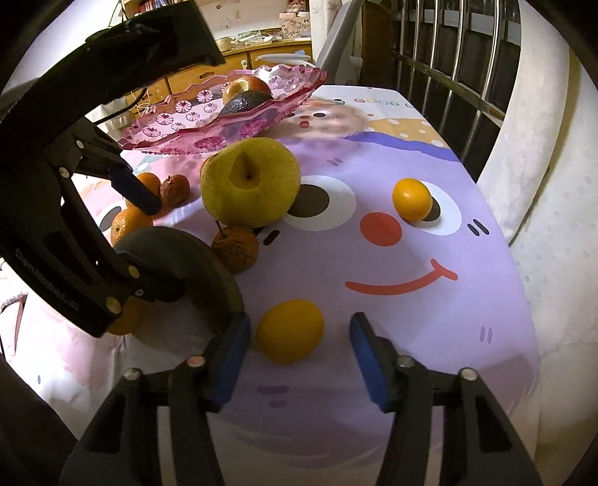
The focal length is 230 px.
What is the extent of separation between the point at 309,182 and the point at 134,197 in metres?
0.151

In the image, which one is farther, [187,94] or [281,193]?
[187,94]

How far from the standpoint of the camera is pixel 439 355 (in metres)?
0.112

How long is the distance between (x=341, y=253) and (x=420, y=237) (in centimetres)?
6.5

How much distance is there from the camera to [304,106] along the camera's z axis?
305 mm

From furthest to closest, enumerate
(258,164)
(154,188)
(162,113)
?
(162,113) > (154,188) > (258,164)

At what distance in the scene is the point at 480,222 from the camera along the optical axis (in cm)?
16.2

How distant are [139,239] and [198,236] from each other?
0.189 ft

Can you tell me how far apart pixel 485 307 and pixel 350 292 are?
10.4cm

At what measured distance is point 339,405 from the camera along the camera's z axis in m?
0.105

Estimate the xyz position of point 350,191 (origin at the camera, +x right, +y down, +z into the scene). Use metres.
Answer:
(0.043, -0.056, 0.188)

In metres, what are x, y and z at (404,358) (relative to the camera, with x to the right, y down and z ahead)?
(0.039, 0.038, 0.074)

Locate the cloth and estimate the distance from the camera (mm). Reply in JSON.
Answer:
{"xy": [411, 299], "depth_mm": 133}

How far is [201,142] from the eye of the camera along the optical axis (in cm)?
17.6

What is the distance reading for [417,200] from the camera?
14.7cm

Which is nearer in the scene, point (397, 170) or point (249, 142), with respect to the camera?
point (249, 142)

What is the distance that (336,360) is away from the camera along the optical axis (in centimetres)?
11.9

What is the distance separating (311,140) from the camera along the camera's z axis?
0.790ft

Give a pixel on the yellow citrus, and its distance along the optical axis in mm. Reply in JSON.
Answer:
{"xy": [290, 331], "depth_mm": 105}
